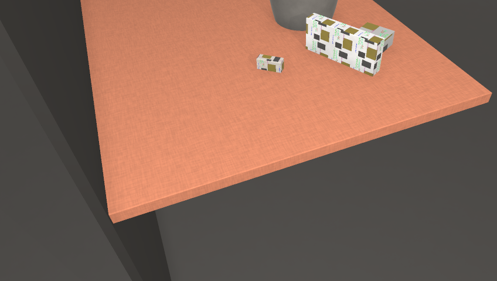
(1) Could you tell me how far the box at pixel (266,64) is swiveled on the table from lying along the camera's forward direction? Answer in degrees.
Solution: 63 degrees
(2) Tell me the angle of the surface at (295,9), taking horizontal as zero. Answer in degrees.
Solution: 83 degrees
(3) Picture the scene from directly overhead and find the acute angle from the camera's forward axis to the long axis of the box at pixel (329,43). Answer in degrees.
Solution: 41 degrees
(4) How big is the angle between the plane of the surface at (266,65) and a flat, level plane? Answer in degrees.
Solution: 90 degrees
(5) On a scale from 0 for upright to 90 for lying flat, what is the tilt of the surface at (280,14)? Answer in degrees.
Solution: 10 degrees
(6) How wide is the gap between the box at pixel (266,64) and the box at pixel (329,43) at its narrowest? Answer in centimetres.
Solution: 10 cm
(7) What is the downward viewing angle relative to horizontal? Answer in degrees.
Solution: 45 degrees
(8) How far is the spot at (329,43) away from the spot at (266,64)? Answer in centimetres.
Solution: 16 cm
